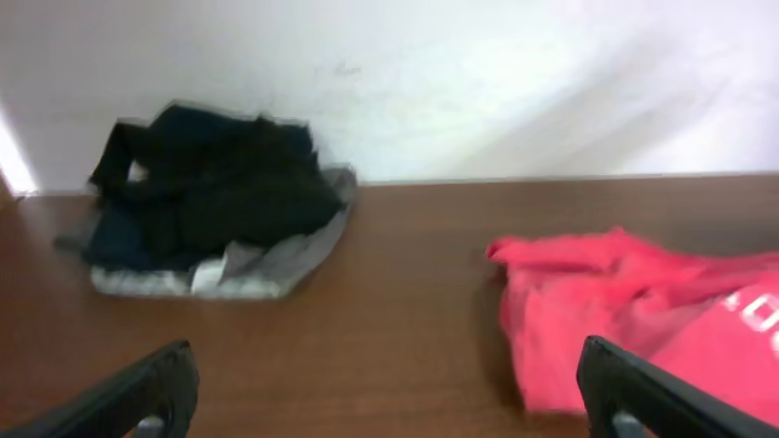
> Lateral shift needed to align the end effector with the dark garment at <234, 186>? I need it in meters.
left: 0.169m
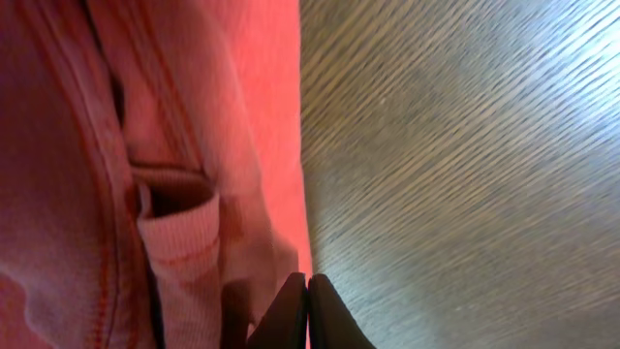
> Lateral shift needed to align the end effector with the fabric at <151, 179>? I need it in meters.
left: 0.032m
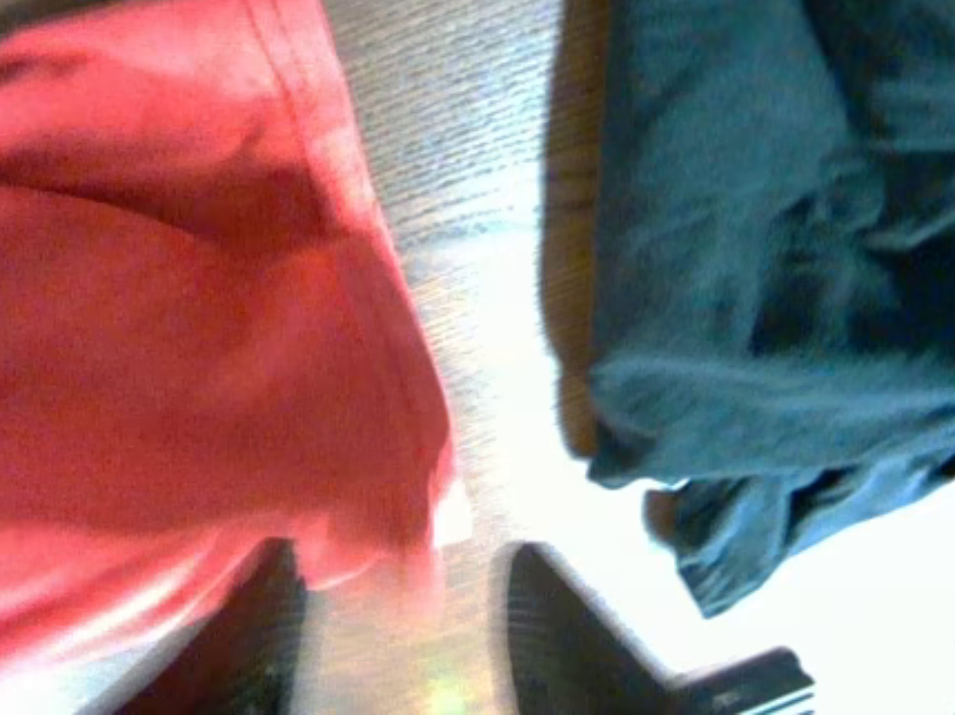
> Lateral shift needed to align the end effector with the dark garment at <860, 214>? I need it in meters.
right: 0.129m
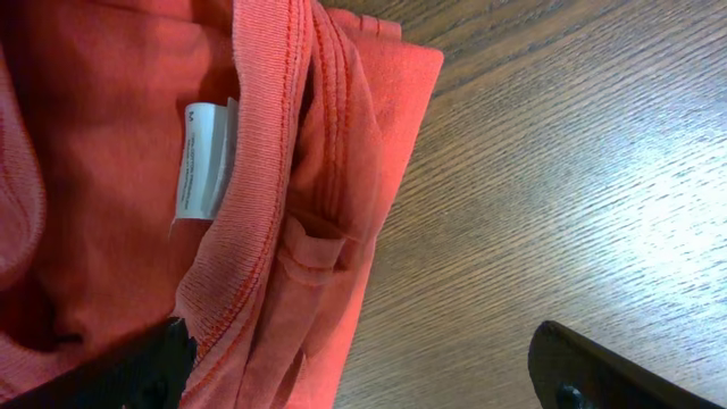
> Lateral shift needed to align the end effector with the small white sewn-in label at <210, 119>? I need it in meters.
left: 0.043m
